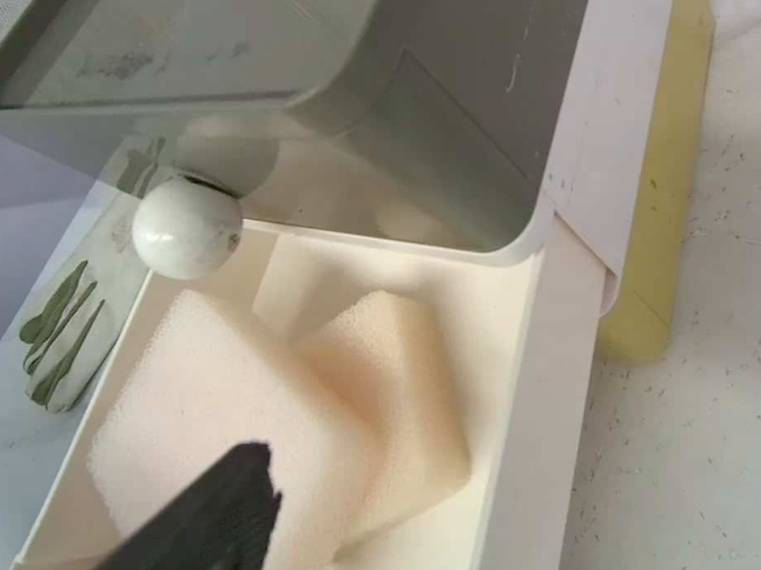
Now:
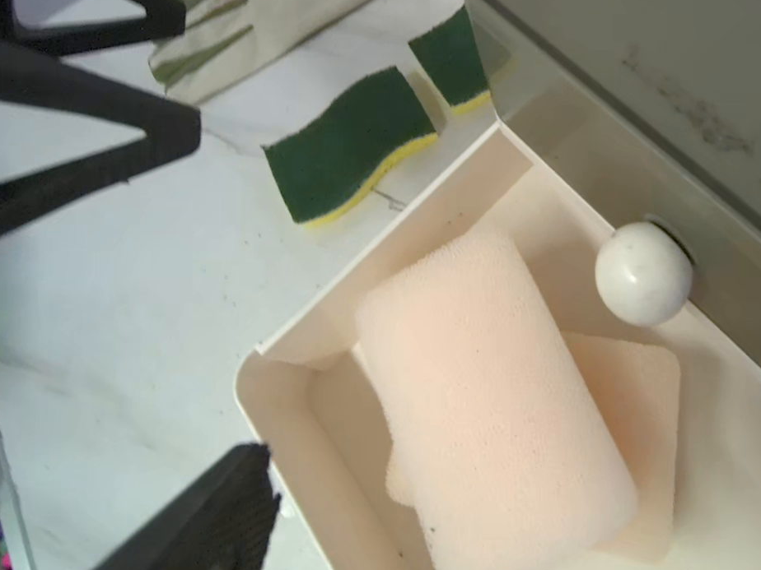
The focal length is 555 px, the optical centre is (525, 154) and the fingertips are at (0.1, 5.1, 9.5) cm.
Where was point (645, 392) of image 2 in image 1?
[366, 343]
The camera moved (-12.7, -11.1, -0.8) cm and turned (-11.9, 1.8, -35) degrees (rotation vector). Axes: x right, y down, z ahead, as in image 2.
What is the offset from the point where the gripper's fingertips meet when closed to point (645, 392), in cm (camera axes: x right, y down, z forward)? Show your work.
In image 1: (366, 343)
Lens distortion: small
Without the rotation = (366, 343) rotated by (11.9, -1.8, 35) degrees = (308, 103)
Parallax in x = 308 - 645 = -337 px
Pixels from centre = 308 - 525 = -217 px
Depth = (focal length * move right - pixels from centre * move ahead) / parallax = (555 * (-12.7) - (-217) * (-0.8)) / (-337) = (-7048.5 - 173.6) / (-337) = -7222.1 / (-337) = 21.4 cm
Right of the camera: about 4.6 cm
Down from the camera: about 8.6 cm
From the fingertips = (right, down, depth) - fingertips = (4.6, 8.6, 21.4) - (0.1, 5.1, 9.5) = (4.5, 3.5, 11.9) cm
If I closed now, would that point be between the fingertips? no
